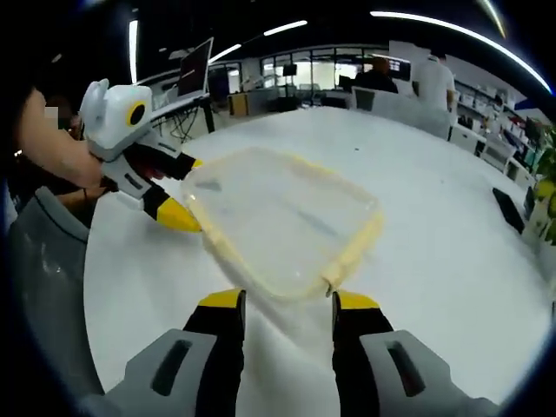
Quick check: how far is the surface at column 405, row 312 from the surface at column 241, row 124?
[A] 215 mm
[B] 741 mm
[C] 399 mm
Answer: B
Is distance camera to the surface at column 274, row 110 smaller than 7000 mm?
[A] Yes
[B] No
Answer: A
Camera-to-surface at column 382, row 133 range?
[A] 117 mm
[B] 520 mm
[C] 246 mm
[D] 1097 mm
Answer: B
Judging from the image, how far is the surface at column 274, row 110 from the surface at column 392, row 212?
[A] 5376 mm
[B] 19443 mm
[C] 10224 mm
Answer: A
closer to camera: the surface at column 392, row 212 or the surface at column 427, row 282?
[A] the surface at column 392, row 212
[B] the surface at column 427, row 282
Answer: B
